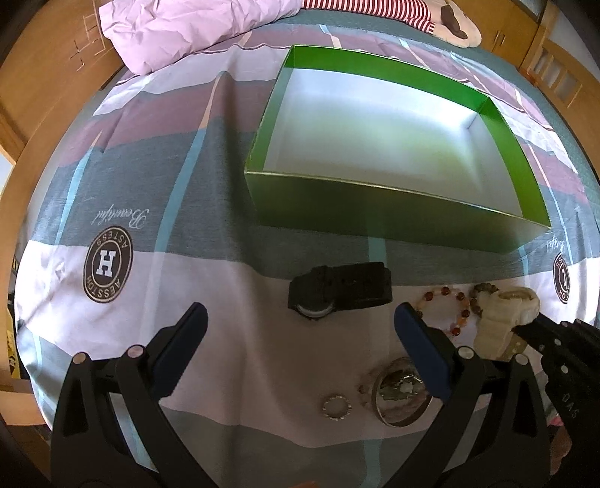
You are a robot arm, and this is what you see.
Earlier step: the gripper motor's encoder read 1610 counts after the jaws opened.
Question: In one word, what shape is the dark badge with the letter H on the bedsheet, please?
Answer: Round

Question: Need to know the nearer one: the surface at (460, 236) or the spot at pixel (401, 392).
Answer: the spot at pixel (401, 392)

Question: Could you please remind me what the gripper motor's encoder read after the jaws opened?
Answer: 1610 counts

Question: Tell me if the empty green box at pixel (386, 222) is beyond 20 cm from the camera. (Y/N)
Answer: N

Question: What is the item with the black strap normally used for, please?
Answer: Telling the time

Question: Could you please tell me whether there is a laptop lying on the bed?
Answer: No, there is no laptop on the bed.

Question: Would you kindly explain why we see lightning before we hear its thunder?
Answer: Light travels much faster through air than sound does.

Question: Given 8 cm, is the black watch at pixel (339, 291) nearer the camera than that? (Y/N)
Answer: N

